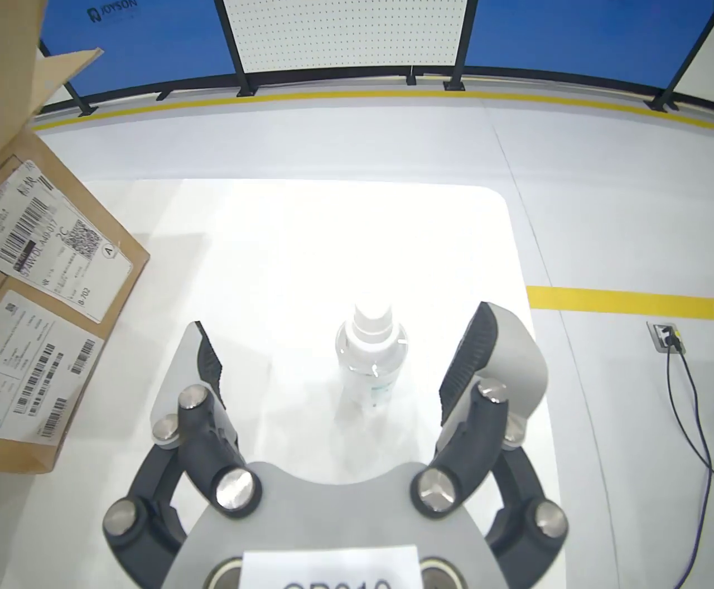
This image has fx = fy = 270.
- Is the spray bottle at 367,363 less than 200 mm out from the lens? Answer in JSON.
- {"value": true}
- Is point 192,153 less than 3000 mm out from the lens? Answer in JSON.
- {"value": true}
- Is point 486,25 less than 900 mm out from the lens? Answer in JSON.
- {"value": false}
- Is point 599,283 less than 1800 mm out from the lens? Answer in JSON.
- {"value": true}
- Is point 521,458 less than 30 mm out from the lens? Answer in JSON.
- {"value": false}
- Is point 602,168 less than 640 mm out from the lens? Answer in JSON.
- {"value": false}
